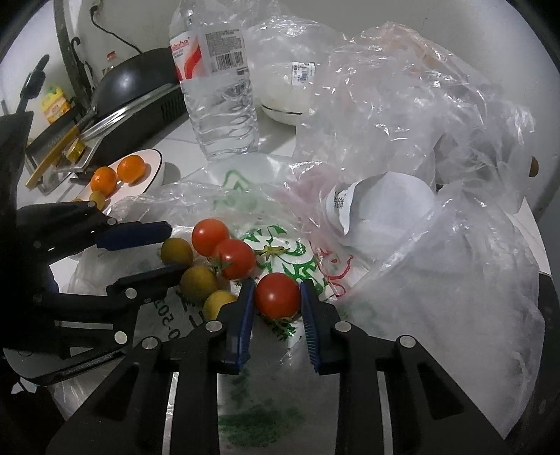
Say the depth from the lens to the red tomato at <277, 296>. The red tomato at <277, 296> sits 0.108 m from the camera.
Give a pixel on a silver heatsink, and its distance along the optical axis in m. There isn't a silver heatsink in this view.
